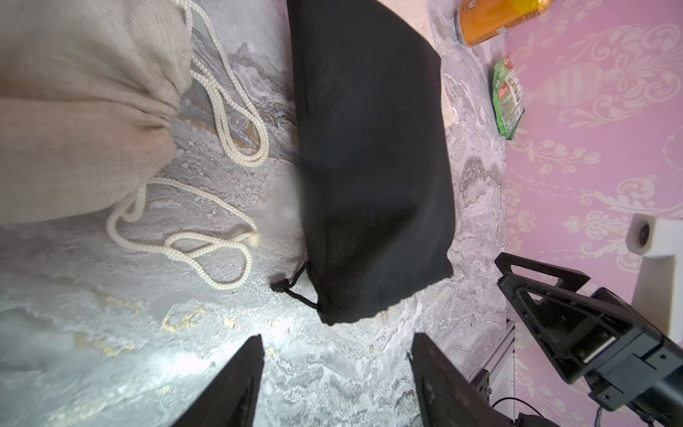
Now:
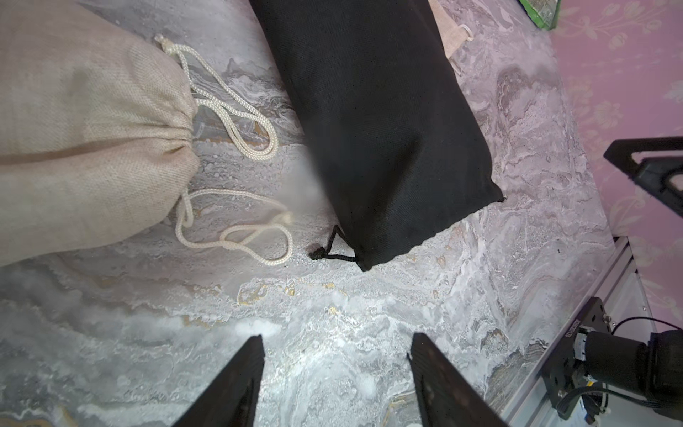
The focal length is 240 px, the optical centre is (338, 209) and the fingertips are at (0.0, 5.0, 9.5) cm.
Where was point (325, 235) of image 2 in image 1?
[286, 266]
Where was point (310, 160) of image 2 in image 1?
[296, 182]
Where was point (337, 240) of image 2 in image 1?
[302, 279]
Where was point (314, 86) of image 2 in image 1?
[328, 115]
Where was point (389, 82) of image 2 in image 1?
[400, 144]
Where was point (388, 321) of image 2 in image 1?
[322, 371]
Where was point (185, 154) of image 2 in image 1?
[162, 139]
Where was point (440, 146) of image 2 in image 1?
[427, 220]
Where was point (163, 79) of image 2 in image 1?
[164, 39]
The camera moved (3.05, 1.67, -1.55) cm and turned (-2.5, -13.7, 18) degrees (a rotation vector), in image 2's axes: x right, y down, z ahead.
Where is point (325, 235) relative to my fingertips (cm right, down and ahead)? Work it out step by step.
In image 1: (286, 266)
Lens distortion: small
Corrected for the turn = (286, 266) rotated by (2.5, 13.7, -18) degrees = (361, 259)
Parallax in x = 361 - 325 = 36 px
Pixels from centre = 361 - 338 = 23 px
Depth = (focal length × move right - pixels from centre × move ahead) / parallax = (240 × 3.05 - 23 × (-1.55)) / 36 = (732 - (-35.65)) / 36 = 767.65 / 36 = 21.3 cm
Right of the camera ≈ -1.2 cm
Down from the camera ≈ 2.1 cm
Offset = (right, down, depth) - fingertips = (-1.2, 2.1, 21.3) - (0.0, 5.0, 9.5) = (-1.2, -2.9, 11.8) cm
Between the fingers? no
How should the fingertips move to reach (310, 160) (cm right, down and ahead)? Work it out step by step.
In image 1: (296, 182)
Lens distortion: small
Corrected for the turn = (296, 182) rotated by (2.5, 13.7, -18) degrees = (345, 177)
Parallax in x = 345 - 310 = 35 px
Pixels from centre = 345 - 338 = 7 px
Depth = (focal length × move right - pixels from centre × move ahead) / parallax = (240 × 3.05 - 7 × (-1.55)) / 35 = (732 - (-10.85)) / 35 = 742.85 / 35 = 21.2 cm
Right of the camera ≈ -2.5 cm
Down from the camera ≈ -4.1 cm
Offset = (right, down, depth) - fingertips = (-2.5, -4.1, 21.2) - (0.0, 5.0, 9.5) = (-2.5, -9.1, 11.7) cm
Between the fingers? no
